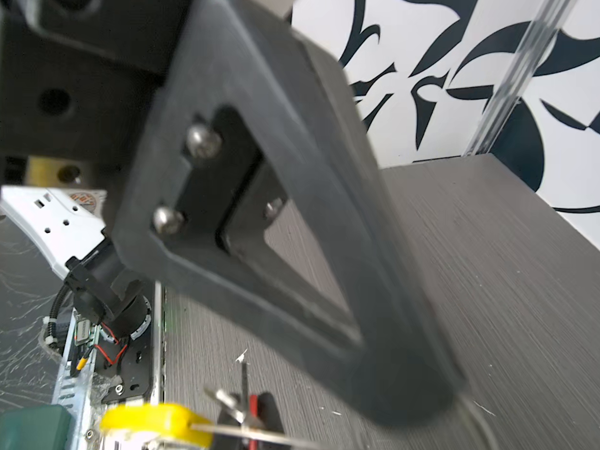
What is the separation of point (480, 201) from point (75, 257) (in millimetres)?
683

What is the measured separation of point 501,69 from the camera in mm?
732

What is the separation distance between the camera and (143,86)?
68 mm

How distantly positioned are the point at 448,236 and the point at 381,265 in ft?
1.96

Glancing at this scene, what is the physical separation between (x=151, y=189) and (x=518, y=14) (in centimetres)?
80.3

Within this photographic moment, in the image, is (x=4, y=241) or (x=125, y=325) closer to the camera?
(x=125, y=325)

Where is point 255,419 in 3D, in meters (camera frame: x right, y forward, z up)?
(-0.012, 0.079, -0.045)

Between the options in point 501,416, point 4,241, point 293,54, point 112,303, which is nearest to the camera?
point 293,54

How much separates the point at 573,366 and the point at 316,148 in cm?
56.5

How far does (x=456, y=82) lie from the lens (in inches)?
28.29

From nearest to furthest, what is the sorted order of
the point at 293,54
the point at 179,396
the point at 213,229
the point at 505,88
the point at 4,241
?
the point at 293,54, the point at 213,229, the point at 179,396, the point at 4,241, the point at 505,88

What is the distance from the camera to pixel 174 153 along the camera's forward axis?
0.221 ft

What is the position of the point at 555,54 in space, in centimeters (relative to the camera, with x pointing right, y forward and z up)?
(45.6, 68.3, 29.3)

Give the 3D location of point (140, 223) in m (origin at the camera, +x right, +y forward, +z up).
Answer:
(-0.040, 0.076, 0.000)

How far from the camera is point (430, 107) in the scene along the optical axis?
29.27 inches

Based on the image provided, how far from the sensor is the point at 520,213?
2.191 ft

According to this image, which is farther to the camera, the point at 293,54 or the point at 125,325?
the point at 125,325

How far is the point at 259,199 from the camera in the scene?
9.0 centimetres

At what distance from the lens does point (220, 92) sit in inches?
2.36

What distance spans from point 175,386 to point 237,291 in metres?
0.38

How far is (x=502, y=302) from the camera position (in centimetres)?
52.6

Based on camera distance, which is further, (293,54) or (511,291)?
(511,291)

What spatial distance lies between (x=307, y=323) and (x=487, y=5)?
2.458ft
